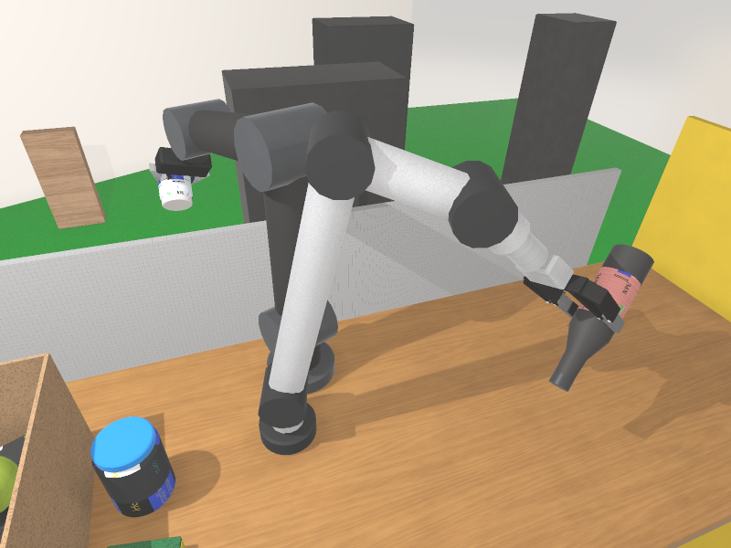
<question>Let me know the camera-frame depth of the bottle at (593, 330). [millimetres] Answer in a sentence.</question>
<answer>Relative to the camera, the bottle at (593, 330) sits at a depth of 668 mm.</answer>
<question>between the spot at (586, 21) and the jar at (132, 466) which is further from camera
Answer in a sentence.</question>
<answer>Looking at the spot at (586, 21) and the jar at (132, 466), the one further back is the spot at (586, 21).</answer>
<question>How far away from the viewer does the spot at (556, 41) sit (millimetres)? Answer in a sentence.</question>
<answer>The distance from the camera to the spot at (556, 41) is 2100 mm.</answer>
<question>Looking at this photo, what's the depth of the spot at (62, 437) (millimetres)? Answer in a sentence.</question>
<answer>The spot at (62, 437) lies at roughly 651 mm from the camera.</answer>
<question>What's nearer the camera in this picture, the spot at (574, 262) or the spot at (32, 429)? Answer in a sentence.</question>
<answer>Comparing the spot at (574, 262) with the spot at (32, 429), the nearer to the camera is the spot at (32, 429).</answer>
